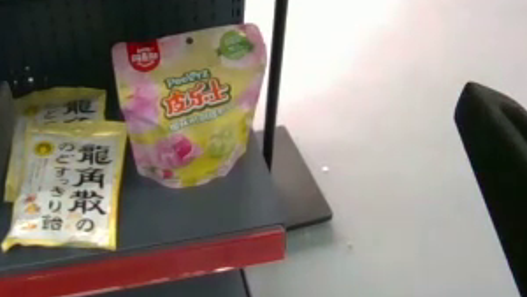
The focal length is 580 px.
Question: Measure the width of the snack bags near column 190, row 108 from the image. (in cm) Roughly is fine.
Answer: roughly 16 centimetres

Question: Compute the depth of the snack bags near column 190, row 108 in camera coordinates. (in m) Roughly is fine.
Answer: Looks like 0.67 metres.

